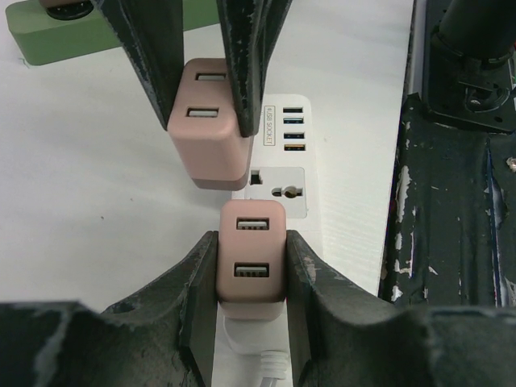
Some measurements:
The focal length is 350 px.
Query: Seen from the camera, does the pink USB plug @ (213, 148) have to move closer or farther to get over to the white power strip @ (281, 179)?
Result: Farther
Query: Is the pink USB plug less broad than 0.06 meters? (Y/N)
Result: Y
